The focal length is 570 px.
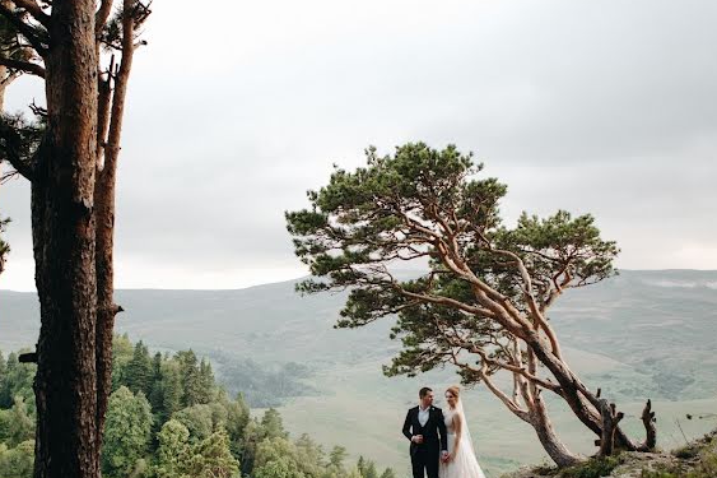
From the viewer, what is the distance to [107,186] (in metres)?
5.91

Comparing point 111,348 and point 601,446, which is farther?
point 601,446

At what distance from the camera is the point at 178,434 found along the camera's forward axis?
6516 cm

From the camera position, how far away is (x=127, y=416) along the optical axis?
2688 inches

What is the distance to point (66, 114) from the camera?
4.81 m

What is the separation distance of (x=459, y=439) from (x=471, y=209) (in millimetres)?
7043

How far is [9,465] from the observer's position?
59.4m

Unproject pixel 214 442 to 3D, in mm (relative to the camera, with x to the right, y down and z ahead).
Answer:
(-12731, 18066, 49385)

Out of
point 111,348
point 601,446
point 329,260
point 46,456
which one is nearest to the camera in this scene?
point 46,456

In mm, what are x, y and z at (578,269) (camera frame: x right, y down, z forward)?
(6397, 920, 16851)

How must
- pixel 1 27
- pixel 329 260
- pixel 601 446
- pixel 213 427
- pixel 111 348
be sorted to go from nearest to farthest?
pixel 111 348 < pixel 1 27 < pixel 601 446 < pixel 329 260 < pixel 213 427

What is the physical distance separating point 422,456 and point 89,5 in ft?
26.0

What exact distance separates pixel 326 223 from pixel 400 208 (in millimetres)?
1956

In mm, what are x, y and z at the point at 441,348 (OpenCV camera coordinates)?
(2584, 3459, 17886)

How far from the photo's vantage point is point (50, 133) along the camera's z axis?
482cm

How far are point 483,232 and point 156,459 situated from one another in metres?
67.0

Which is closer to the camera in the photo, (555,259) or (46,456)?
(46,456)

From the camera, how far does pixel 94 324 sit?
4698 mm

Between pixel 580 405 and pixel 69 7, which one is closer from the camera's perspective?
pixel 69 7

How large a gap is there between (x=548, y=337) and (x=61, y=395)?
556 inches

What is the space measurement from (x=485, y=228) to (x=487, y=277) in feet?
8.21

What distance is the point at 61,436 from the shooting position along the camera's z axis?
14.4ft

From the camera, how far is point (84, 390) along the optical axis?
454cm
